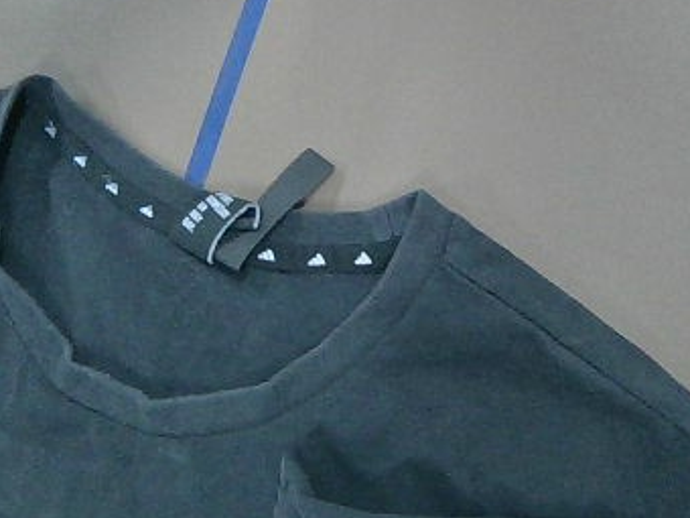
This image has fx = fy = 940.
> If I'm looking through this camera, how far away is the point at x=13, y=374? No need to be exact.
I'd say 40 centimeters.
> Estimate how far from the lens the point at x=100, y=391 is. No need to be exact.
It's 38 centimeters away.
> How far are the point at x=13, y=374 and the point at x=678, y=210 from each other? No need to be exact.
About 27 centimeters.
> How far is the point at x=100, y=391 to the point at x=7, y=476? No need to be exact.
Roughly 6 centimeters in a straight line.
